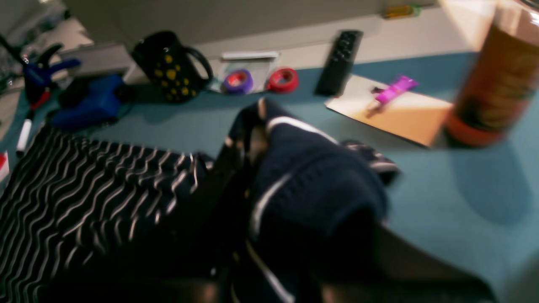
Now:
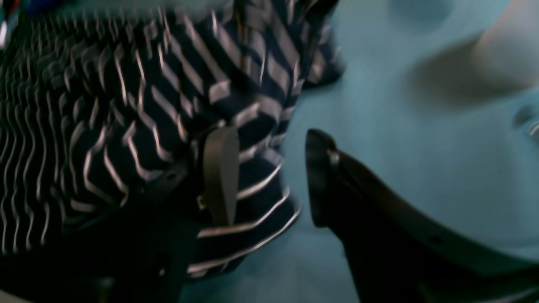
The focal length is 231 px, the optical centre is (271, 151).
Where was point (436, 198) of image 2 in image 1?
out of view
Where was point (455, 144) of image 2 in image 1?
out of view
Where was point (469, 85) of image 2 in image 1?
out of view
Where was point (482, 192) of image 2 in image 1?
out of view
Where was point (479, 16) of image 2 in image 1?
out of view
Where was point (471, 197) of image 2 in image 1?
out of view
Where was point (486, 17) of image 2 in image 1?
out of view
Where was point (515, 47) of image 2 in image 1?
out of view
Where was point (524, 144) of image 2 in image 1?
out of view
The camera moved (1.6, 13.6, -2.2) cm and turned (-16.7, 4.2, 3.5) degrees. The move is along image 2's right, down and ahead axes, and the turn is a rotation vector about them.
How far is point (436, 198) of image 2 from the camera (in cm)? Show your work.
Same point in image 1: out of view, so can't triangulate
Depth by eye: about 20.5 cm
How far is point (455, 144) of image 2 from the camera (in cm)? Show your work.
Same point in image 1: out of view, so can't triangulate
Depth by eye: about 21.8 cm
